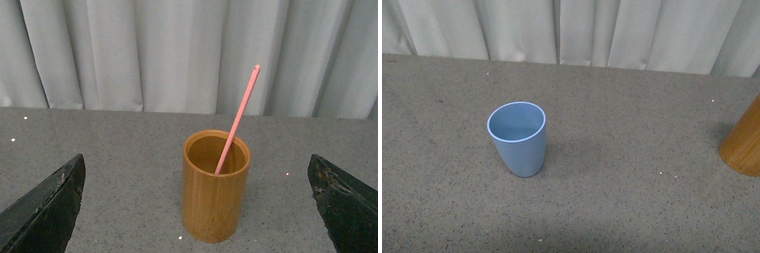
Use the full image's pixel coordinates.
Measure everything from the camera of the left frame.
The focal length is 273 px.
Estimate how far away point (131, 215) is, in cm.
39.9
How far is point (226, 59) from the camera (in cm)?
60.2
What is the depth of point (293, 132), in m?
0.569
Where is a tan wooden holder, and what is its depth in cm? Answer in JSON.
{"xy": [216, 185], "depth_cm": 30.4}
